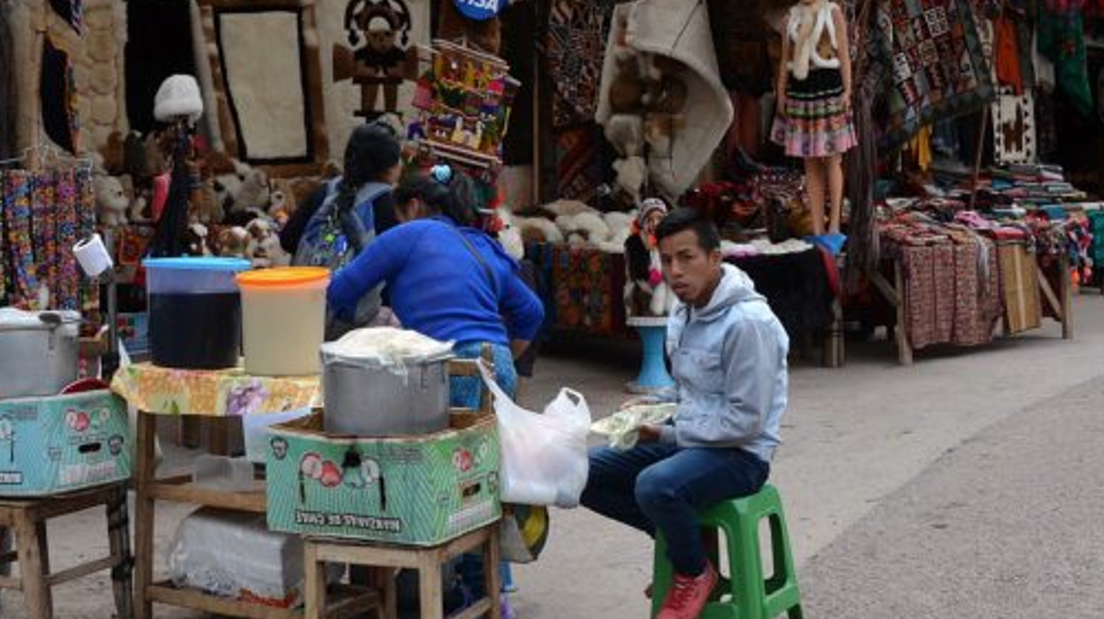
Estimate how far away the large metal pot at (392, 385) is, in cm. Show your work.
Opposite edges: (321, 391), (448, 391)
True size: about 34.5 cm
Size in pixels = 448 - 321 = 127 px
Focal length: about 1660 px
Depth = focal length * true size / size in pixels = 1660 * 34.5 / 127 = 450.9 cm
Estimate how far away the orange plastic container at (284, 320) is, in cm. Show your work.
Opposite edges: (284, 266), (284, 377)
True size: about 33.3 cm
Size in pixels = 377 - 266 = 111 px
Depth = focal length * true size / size in pixels = 1660 * 33.3 / 111 = 498.0 cm
